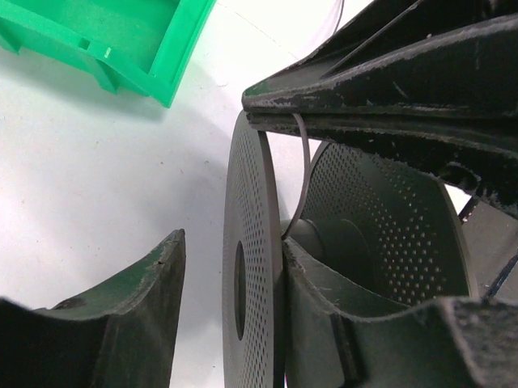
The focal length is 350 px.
Relative to the gripper, the green bin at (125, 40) is on the left.
Depth-wise, along the approach, the green bin lies in front of the fingers by 22.1 cm.
